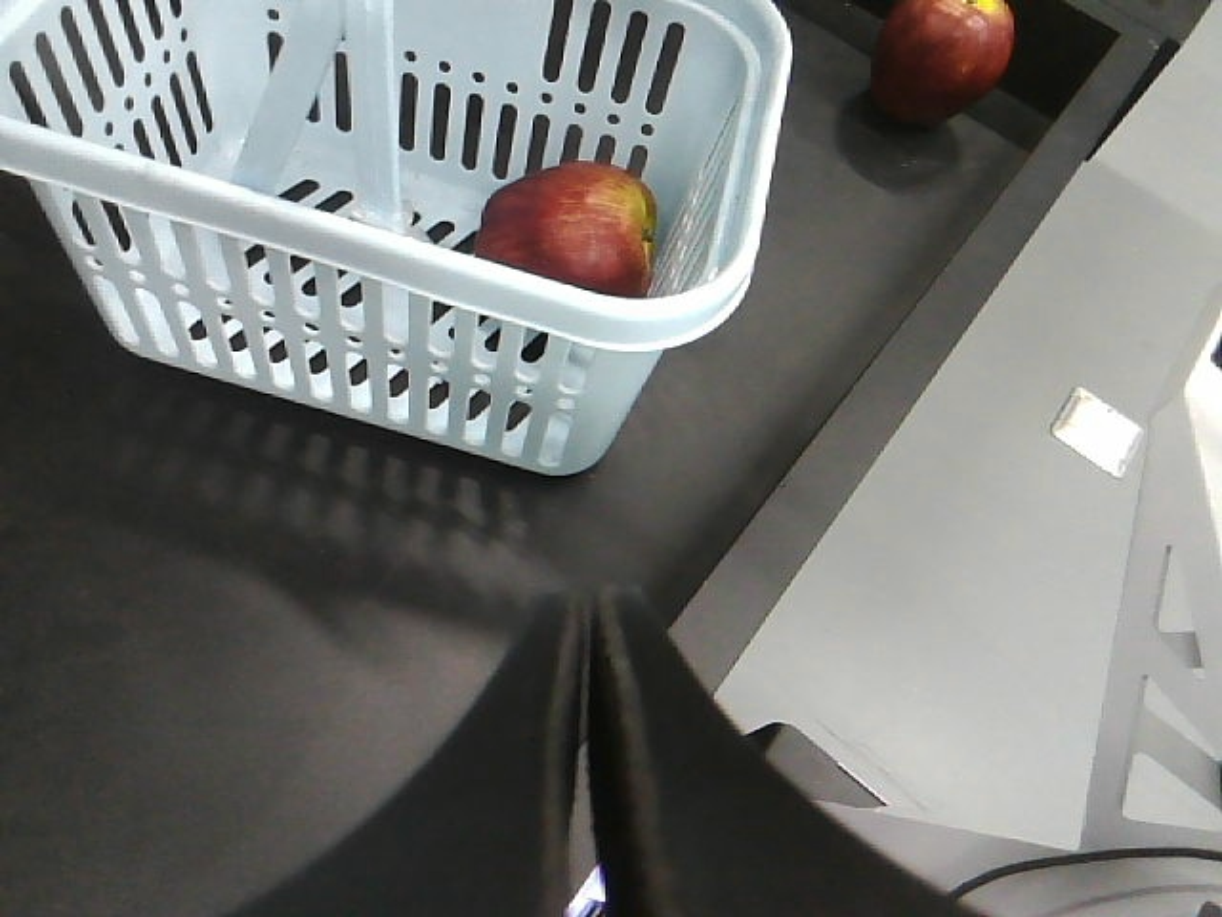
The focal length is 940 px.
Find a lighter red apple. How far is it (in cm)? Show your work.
Position in the image: (575, 224)
Opposite edges: (490, 197), (654, 242)
Apparent size = √((654 - 490)² + (242 - 197)²) = 170 px
Actual size ≈ 7.5 cm
Depth = focal length · actual size / apparent size = 940 · 7.5 / 170 = 41.5 cm
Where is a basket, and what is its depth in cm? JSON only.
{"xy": [176, 125], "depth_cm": 42.5}
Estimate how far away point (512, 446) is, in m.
0.391
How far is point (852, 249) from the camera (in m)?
0.530
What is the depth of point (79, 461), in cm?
38.0
